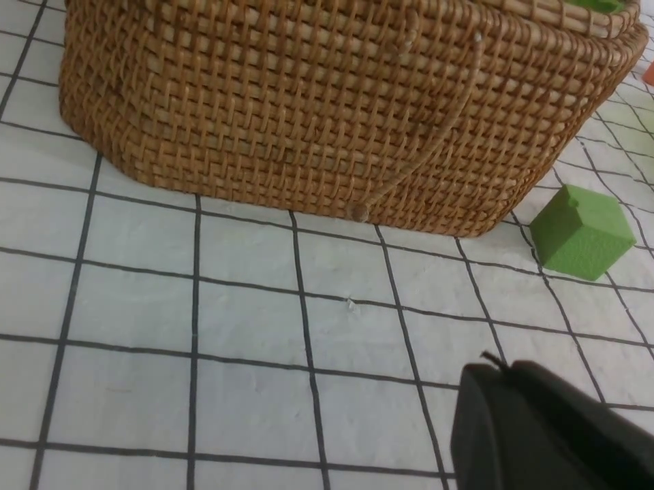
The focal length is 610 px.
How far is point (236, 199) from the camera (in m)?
0.30
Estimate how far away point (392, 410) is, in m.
0.25
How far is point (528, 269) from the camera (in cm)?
34.8
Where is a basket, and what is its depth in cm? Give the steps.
Pixel: (388, 113)
Endpoints: (63, 118), (586, 118)
Apparent span = 586 - 63 = 523 px
Real span: about 24.8 cm
Distance from the camera = focal length * real span / apparent span = 610 * 24.8 / 523 = 28.9 cm
